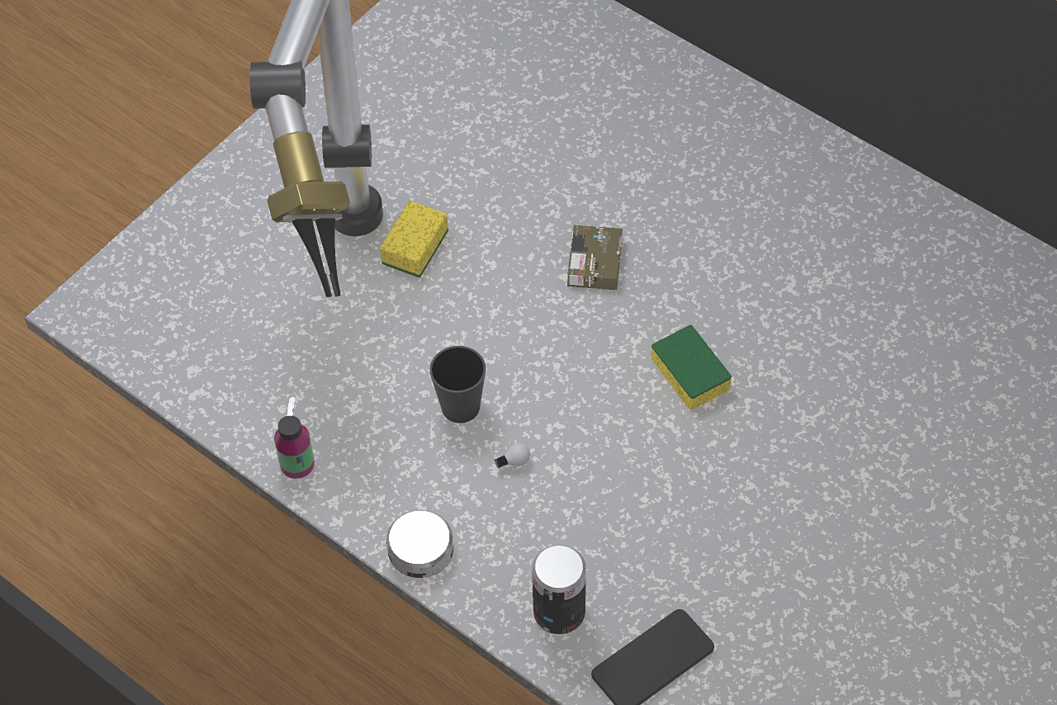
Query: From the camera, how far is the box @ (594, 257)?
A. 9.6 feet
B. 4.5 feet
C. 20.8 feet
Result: A.
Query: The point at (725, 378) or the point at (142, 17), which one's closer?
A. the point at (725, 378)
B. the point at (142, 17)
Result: A.
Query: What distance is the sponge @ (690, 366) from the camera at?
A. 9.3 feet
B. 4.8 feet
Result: A.
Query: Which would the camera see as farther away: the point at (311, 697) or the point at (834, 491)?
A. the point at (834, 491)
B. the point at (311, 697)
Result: B.
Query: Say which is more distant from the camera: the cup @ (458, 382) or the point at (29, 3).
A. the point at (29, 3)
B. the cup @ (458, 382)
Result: A.
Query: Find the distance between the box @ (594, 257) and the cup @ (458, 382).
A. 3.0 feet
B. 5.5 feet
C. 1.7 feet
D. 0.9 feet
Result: D.
